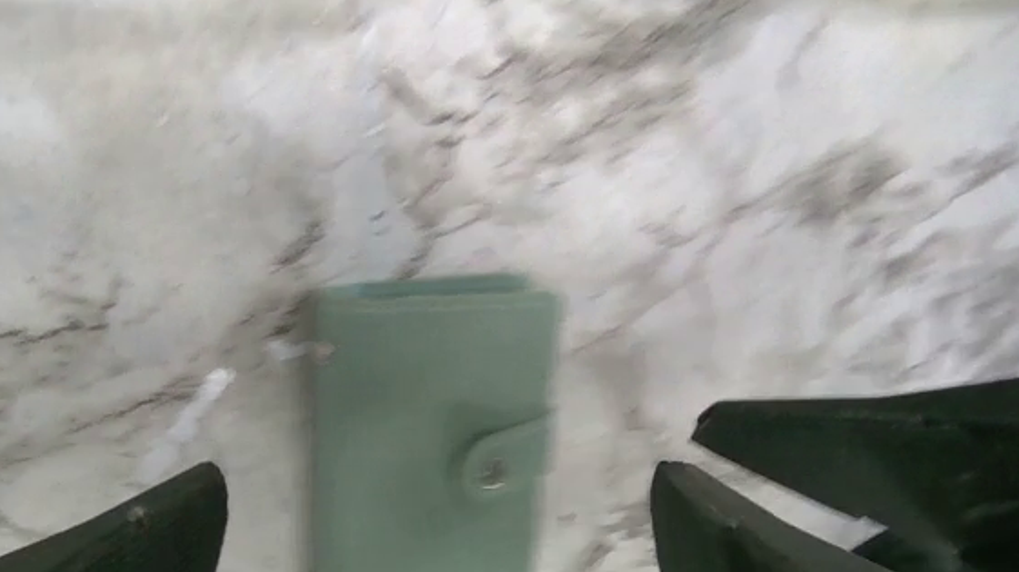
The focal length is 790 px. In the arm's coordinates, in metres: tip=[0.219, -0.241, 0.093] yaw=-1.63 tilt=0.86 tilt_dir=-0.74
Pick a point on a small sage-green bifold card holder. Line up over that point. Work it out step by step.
Small sage-green bifold card holder: pixel (433, 351)
Where the gripper would land: (269, 391)
Offset right in the image ≈ 0.045 m
Offset up in the image ≈ 0.007 m
Image right, in the arm's axes = (cos(yaw), sin(yaw)) = (cos(-1.63), sin(-1.63)) = (-0.059, -0.998)
Image up, in the arm's axes = (-sin(yaw), cos(yaw)) = (0.998, -0.059)
Move = offset right × image right + offset up × image up = 0.045 × (-0.059, -0.998) + 0.007 × (0.998, -0.059) = (0.004, -0.045) m
Goal = tip + move = (0.219, -0.241) + (0.004, -0.045) = (0.223, -0.286) m
Distance to move = √(0.004² + (-0.045)²) = 0.045 m
Lined up before the move (within 0.02 m)? 0.045 ≥ 0.02, so no
